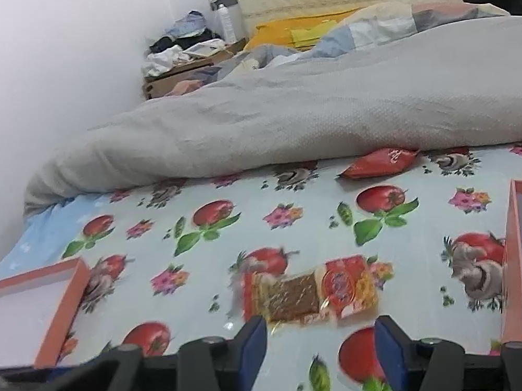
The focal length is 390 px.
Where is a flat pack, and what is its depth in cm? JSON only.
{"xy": [313, 298], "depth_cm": 40.6}
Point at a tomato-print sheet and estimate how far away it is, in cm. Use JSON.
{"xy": [209, 285], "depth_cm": 45.5}
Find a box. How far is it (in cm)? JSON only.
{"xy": [516, 264], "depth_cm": 24.5}
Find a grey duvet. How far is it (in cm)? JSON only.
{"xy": [365, 108], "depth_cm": 59.3}
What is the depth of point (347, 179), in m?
0.583
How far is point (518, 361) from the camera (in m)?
0.079
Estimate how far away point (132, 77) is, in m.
1.633
